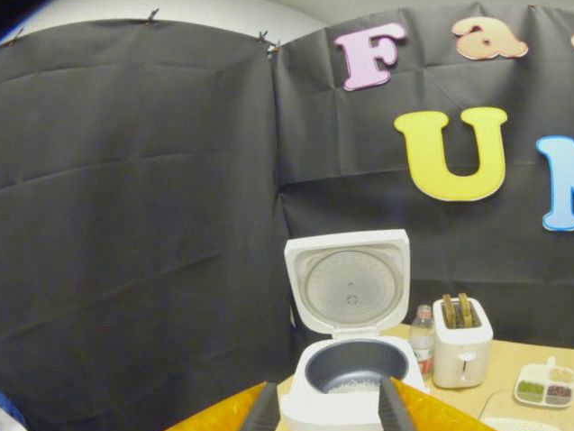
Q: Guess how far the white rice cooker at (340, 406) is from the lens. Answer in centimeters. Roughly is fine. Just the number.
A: 35
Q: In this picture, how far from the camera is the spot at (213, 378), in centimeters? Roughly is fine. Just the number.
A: 86
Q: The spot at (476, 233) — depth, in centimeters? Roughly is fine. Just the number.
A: 73
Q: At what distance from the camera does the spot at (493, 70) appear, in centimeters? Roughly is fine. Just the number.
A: 62
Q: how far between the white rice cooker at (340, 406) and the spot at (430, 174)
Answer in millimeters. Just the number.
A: 768
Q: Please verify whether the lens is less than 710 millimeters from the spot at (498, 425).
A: yes
